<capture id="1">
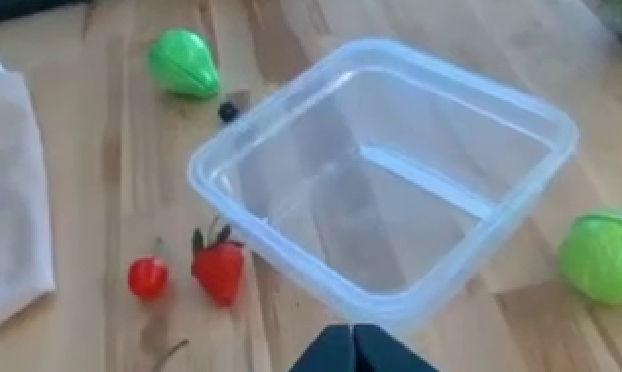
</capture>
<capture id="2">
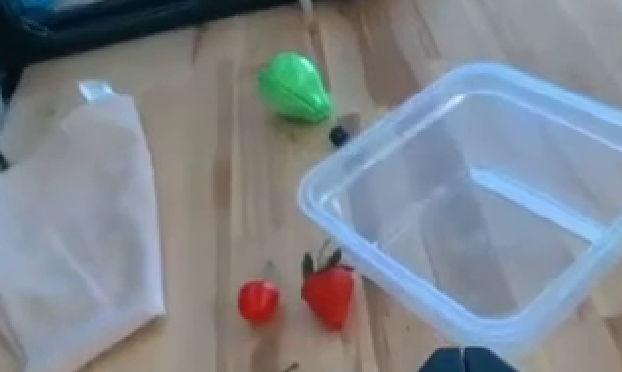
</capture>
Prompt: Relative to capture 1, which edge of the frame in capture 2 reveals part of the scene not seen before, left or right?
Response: left

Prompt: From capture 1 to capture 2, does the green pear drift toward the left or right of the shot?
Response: right

